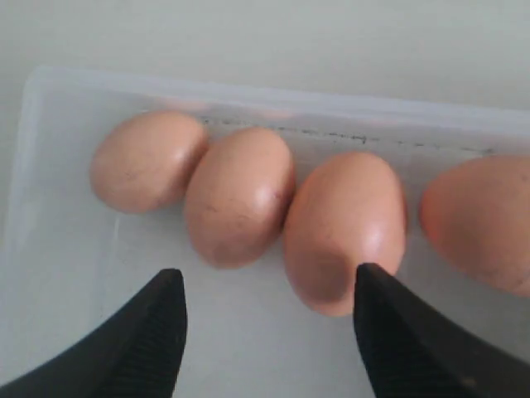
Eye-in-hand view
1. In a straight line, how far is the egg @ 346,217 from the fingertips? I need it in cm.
~3.6cm
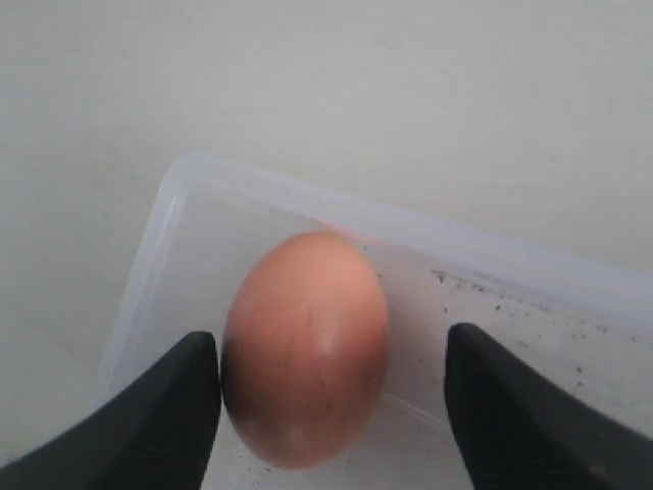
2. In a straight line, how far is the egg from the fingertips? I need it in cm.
~1.7cm
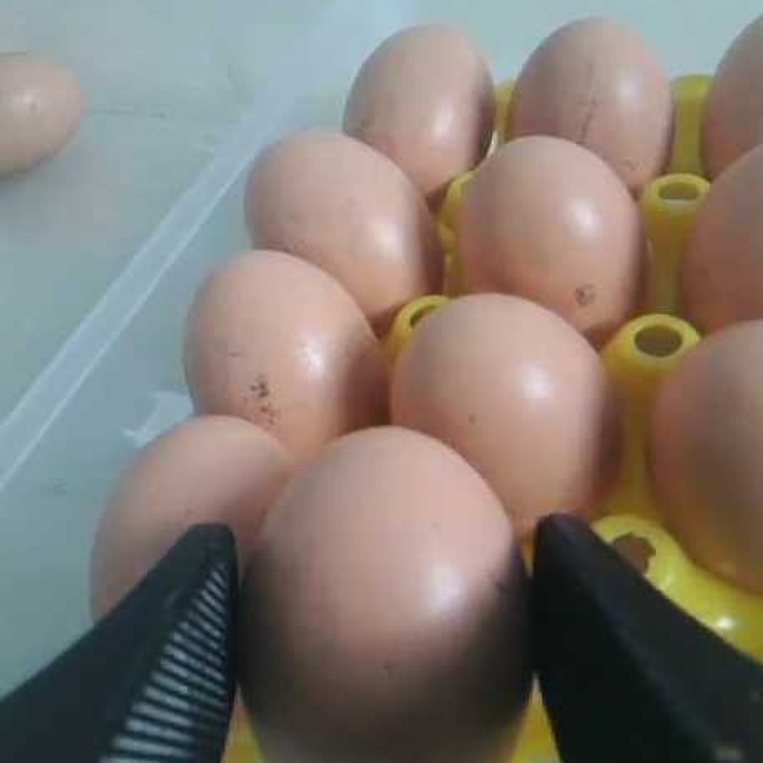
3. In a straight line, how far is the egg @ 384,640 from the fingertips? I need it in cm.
~2.3cm
